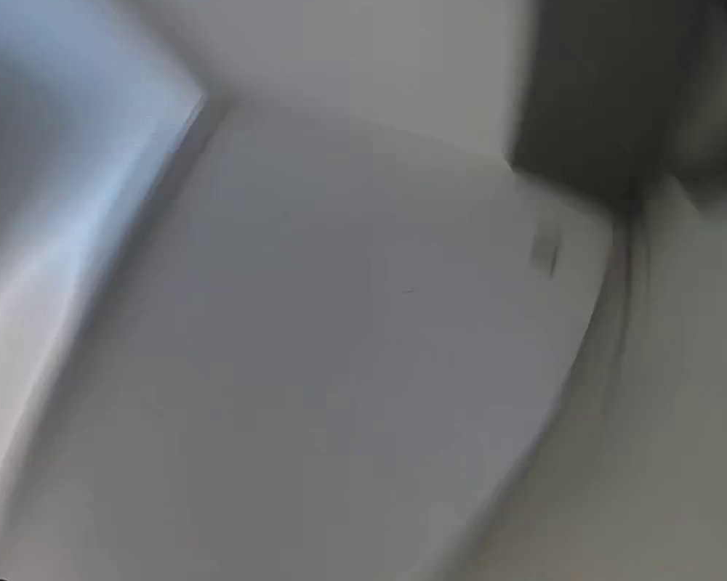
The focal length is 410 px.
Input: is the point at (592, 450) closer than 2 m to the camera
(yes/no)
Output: yes
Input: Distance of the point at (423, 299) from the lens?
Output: approx. 1.51 m
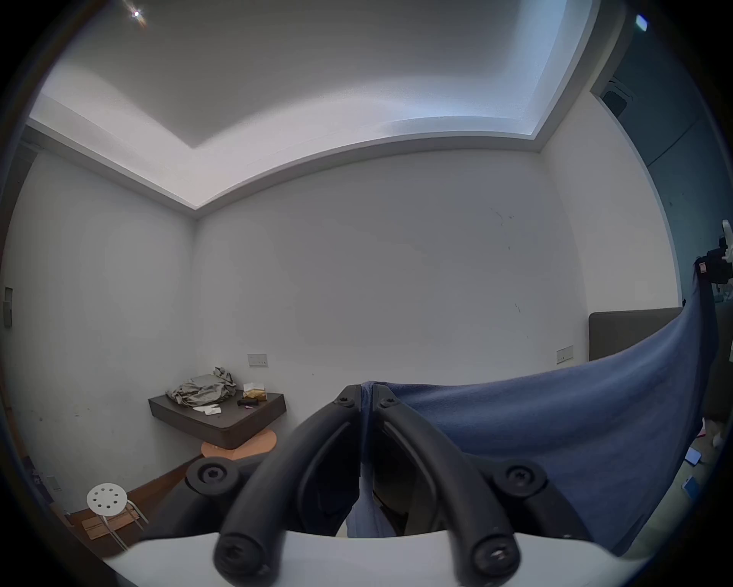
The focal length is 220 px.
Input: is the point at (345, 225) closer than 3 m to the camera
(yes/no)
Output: yes
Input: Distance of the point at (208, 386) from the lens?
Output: approx. 1.14 m
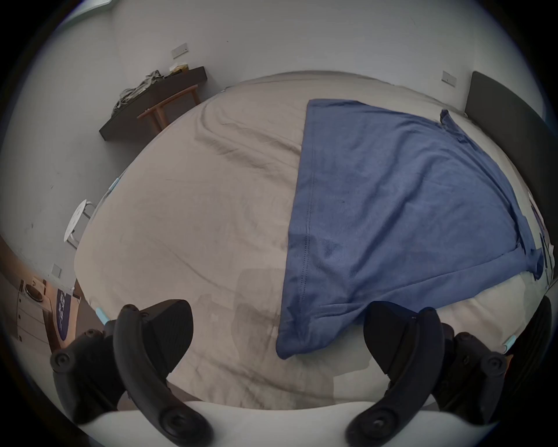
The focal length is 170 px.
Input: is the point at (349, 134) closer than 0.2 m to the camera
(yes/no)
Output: no
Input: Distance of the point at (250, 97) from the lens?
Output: approx. 0.52 m
